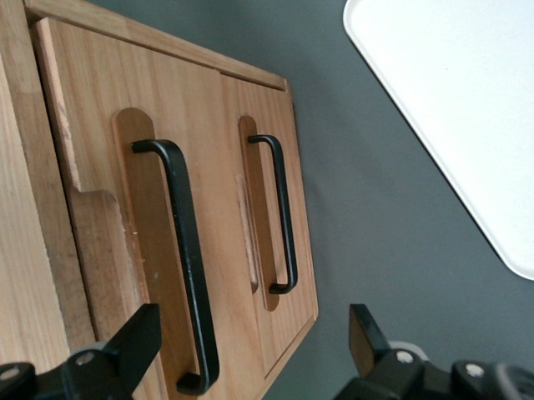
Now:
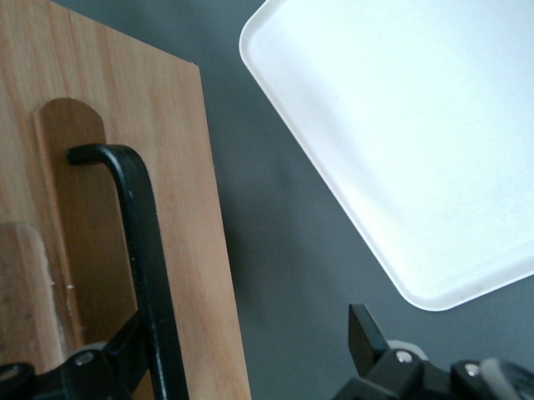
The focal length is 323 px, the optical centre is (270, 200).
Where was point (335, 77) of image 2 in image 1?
[448, 48]
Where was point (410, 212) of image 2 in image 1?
[522, 183]
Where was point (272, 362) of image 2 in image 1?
hidden
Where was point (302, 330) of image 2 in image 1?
[392, 298]
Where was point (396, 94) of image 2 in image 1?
[517, 64]
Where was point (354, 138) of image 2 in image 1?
[464, 110]
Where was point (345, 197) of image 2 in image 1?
[449, 168]
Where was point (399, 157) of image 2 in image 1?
[514, 128]
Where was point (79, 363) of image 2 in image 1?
on the gripper
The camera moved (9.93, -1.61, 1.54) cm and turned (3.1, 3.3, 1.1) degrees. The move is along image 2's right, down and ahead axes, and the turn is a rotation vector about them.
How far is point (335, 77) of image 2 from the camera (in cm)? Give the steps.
In image 1: (448, 48)
Lens distortion: small
With the camera's turn undone = (448, 48) rotated by (-3.1, -3.3, -1.1) degrees = (418, 70)
Parallax in x = 418 − 335 = 83 px
Pixels from centre = 418 − 270 = 148 px
Depth = (focal length × move right − pixels from centre × move ahead) / parallax = (323 × 9.93 − 148 × 1.54) / 83 = (3207.39 − 227.92) / 83 = 2979.47 / 83 = 35.9 cm
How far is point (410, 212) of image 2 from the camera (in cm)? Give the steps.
In image 1: (522, 183)
Lens distortion: small
With the camera's turn undone = (522, 183) rotated by (-3.1, -3.3, -1.1) degrees = (493, 196)
Parallax in x = 493 − 410 = 83 px
Pixels from centre = 493 − 270 = 223 px
Depth = (focal length × move right − pixels from centre × move ahead) / parallax = (323 × 9.93 − 223 × 1.54) / 83 = (3207.39 − 343.42) / 83 = 2863.97 / 83 = 34.5 cm
